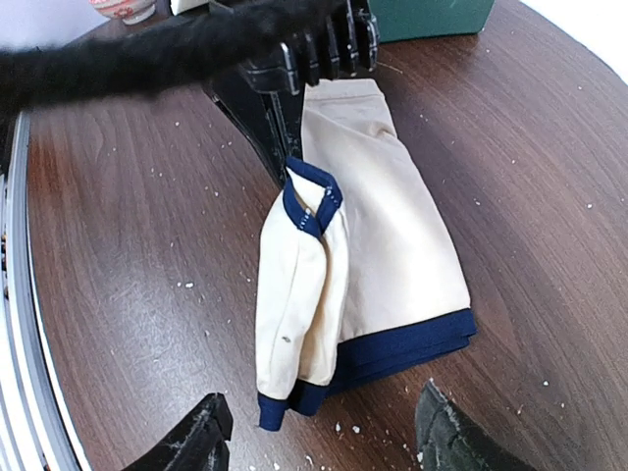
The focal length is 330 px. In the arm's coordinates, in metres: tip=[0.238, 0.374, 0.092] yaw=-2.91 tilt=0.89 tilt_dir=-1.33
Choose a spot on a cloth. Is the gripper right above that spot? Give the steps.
Cloth: pixel (402, 314)
Spot straight below the gripper: (326, 403)
Offset right in the image ≈ 0.043 m
Offset up in the image ≈ 0.048 m
Image right, in the arm's axes = (cos(yaw), sin(yaw)) = (cos(-2.91), sin(-2.91)) = (-0.973, -0.230)
Image up, in the arm's axes = (-sin(yaw), cos(yaw)) = (0.230, -0.973)
Move = offset right * image right + offset up * image up = 0.043 * (-0.973, -0.230) + 0.048 * (0.230, -0.973) = (-0.031, -0.057) m
Target = tip + move = (0.238, 0.374) + (-0.031, -0.057) = (0.207, 0.317) m
Length of the move = sqrt((-0.031)^2 + (-0.057)^2) = 0.065 m
Lined up (within 0.02 m)? 0.065 >= 0.02, so no
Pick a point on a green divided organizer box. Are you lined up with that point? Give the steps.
Green divided organizer box: pixel (402, 19)
Spot straight below the gripper: (326, 403)
Offset right in the image ≈ 0.078 m
Offset up in the image ≈ 0.306 m
Image right, in the arm's axes = (cos(yaw), sin(yaw)) = (cos(-2.91), sin(-2.91)) = (-0.973, -0.230)
Image up, in the arm's axes = (-sin(yaw), cos(yaw)) = (0.230, -0.973)
Move = offset right * image right + offset up * image up = 0.078 * (-0.973, -0.230) + 0.306 * (0.230, -0.973) = (-0.006, -0.316) m
Target = tip + move = (0.238, 0.374) + (-0.006, -0.316) = (0.232, 0.058) m
Length of the move = sqrt((-0.006)^2 + (-0.316)^2) = 0.316 m
Lined up (within 0.02 m)? 0.316 >= 0.02, so no
